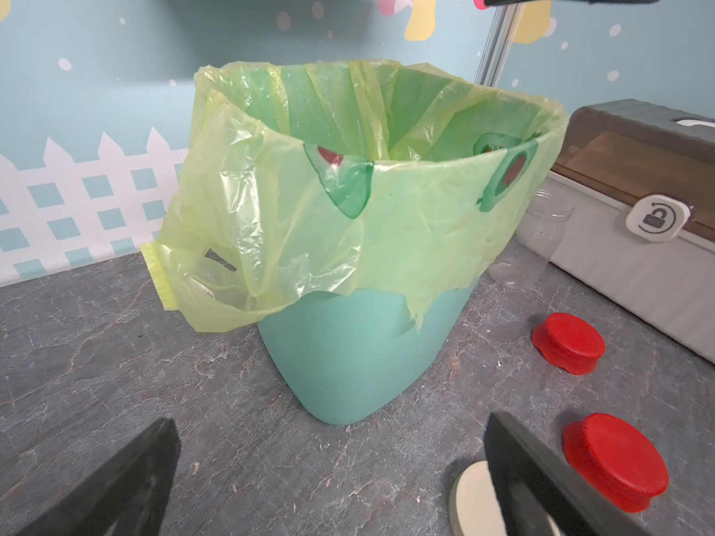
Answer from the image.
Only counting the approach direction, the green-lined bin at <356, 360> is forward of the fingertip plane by 10.0 centimetres.
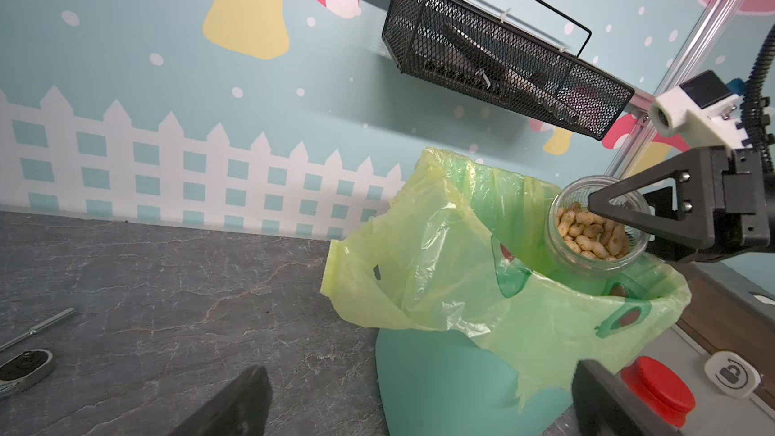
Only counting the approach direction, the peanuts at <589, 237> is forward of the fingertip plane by 17.4 centimetres.
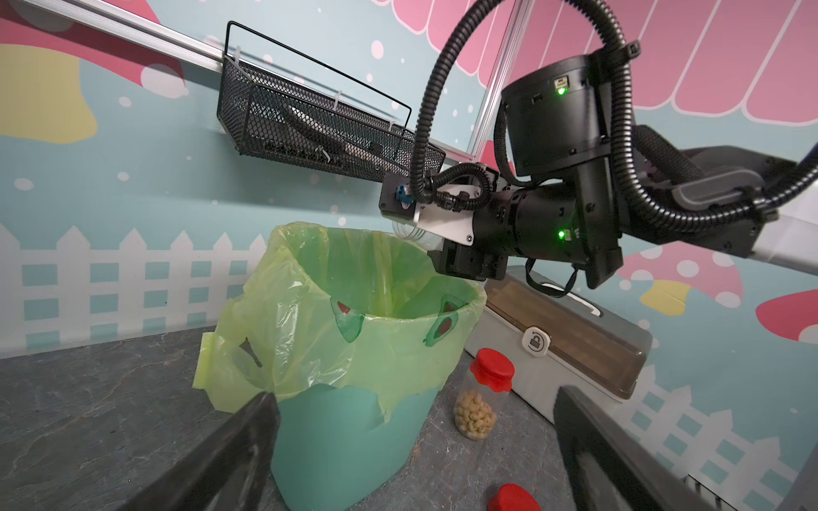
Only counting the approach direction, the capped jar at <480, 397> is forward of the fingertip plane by 24.8 centimetres.
